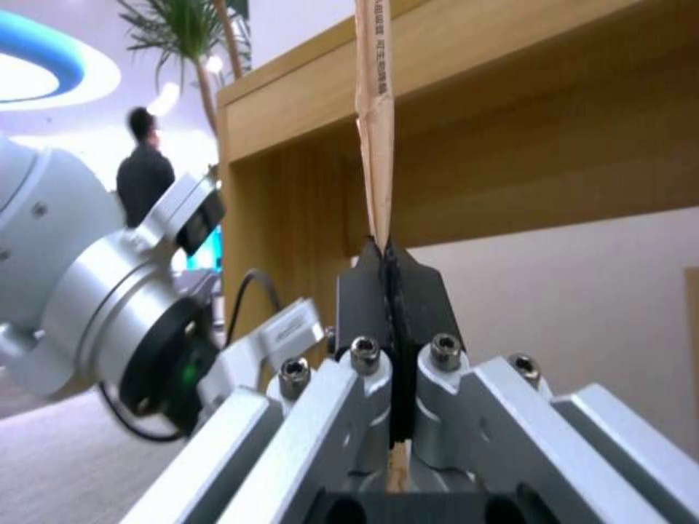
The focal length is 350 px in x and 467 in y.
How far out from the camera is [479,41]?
0.376m

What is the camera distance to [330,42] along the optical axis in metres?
0.469

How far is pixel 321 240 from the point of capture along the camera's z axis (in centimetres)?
79.4

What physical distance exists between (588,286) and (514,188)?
0.358 metres

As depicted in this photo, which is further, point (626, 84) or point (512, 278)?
point (512, 278)

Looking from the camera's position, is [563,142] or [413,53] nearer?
[413,53]

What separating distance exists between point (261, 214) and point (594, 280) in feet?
2.578

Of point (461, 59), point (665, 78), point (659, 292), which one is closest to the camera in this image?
point (461, 59)

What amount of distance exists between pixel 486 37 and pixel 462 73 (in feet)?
0.111

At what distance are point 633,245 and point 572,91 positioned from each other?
383mm

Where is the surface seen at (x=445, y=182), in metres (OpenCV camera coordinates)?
(0.198, -0.122, 0.740)

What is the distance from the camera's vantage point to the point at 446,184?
2.424 ft

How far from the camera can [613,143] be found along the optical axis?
23.29 inches

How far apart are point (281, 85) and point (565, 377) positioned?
84.6 cm

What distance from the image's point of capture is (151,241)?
0.234 meters

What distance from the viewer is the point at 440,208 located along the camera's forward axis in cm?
74.7

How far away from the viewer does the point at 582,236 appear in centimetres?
86.0

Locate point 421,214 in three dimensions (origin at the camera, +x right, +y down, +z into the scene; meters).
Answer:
(0.152, -0.074, 0.769)

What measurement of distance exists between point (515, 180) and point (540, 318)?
0.372 m

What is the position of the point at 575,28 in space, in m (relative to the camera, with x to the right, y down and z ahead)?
(0.212, -0.165, 0.332)

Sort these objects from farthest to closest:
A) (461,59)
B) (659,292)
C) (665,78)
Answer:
(659,292), (665,78), (461,59)

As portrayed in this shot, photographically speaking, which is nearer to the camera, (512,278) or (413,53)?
(413,53)

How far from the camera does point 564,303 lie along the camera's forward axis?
2.887 feet
